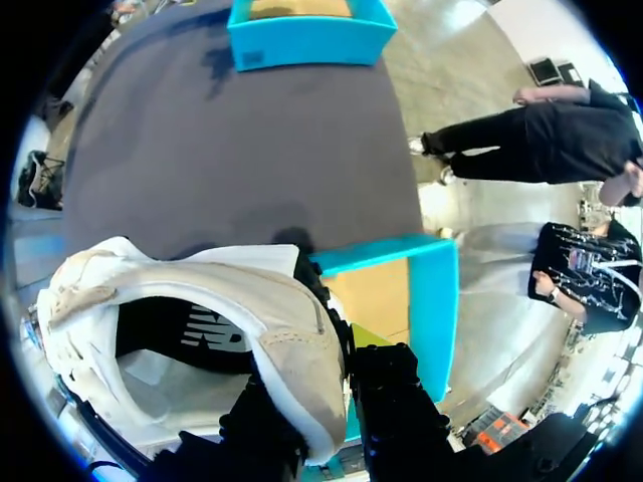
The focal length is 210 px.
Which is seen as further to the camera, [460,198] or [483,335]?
[483,335]

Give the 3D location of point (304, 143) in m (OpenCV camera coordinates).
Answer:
(-0.056, -0.188, 0.348)

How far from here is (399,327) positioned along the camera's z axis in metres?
0.432

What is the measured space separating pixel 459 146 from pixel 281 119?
109.4 cm

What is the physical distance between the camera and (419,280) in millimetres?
383

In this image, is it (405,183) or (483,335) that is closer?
(405,183)

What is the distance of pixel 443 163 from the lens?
4.270 ft

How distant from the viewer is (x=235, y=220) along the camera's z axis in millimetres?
337

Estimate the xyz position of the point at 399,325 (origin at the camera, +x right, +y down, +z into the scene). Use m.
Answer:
(0.141, 0.175, 0.431)

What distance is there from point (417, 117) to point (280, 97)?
1287 mm

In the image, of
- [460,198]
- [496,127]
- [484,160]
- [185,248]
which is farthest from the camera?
[460,198]

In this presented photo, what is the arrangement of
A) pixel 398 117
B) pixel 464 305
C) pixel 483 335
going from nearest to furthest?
1. pixel 398 117
2. pixel 464 305
3. pixel 483 335

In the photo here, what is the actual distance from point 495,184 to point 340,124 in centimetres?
189.1

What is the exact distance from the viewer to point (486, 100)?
1389 mm

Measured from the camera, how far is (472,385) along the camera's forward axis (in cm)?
184.5

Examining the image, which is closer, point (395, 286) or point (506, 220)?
point (395, 286)

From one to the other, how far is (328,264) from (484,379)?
318.0 cm

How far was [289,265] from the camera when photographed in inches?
4.62

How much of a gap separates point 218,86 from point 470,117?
1.974 meters

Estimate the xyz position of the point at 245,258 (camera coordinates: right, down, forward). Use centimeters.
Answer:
(-5.2, 0.7, 11.5)

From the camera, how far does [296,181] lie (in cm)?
35.4

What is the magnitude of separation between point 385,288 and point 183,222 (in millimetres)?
410

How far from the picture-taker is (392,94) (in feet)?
1.222
